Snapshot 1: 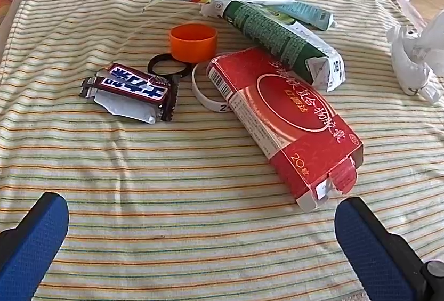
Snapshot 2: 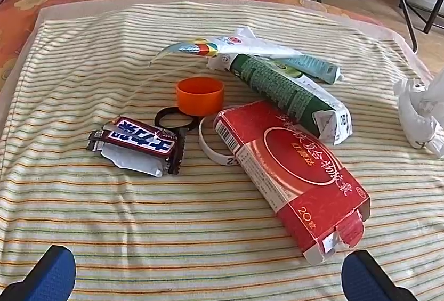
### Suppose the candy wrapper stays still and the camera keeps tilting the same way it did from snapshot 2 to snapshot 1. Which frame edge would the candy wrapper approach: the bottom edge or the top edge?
the top edge

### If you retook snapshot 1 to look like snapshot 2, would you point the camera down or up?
up

